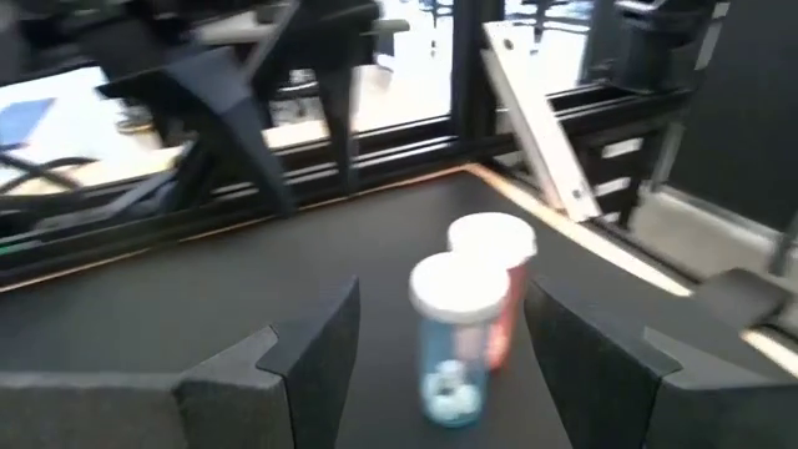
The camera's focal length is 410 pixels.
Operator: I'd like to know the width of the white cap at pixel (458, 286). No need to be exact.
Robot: 3 cm
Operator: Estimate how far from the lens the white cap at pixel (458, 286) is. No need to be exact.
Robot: 12 cm
